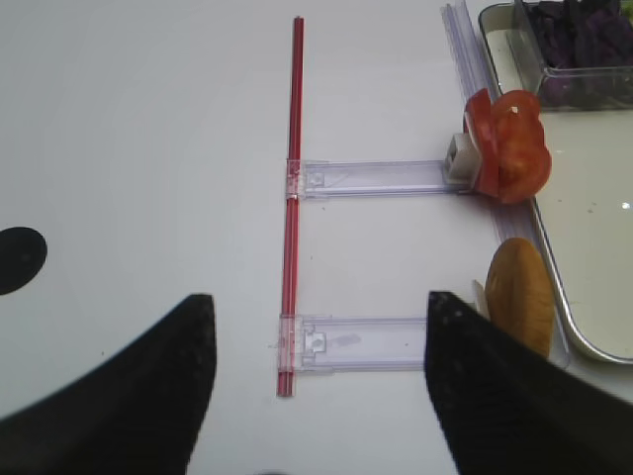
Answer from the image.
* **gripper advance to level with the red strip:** 9.6 in
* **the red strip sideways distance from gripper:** left 0.8 in
